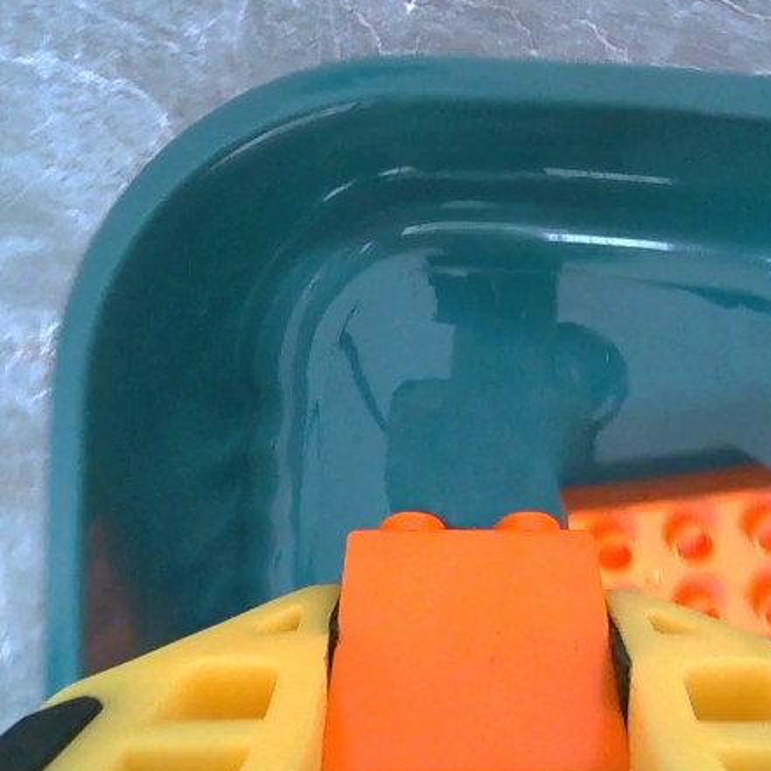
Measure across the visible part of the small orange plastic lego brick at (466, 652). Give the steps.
True span ~ 2.9 cm
Edges: (334, 652), (609, 652)
Apparent span = 609 - 334 = 275 px
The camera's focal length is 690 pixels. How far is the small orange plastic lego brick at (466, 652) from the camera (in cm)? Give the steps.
Depth = focal length * true span / apparent span = 690 * 2.9 / 275 = 7.3 cm
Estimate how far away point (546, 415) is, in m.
0.16
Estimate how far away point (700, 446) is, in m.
0.16
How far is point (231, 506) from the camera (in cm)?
14.7
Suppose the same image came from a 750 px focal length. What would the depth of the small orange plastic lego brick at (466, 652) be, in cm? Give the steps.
Depth = focal length * true span / apparent span = 750 * 2.9 / 275 = 7.9 cm
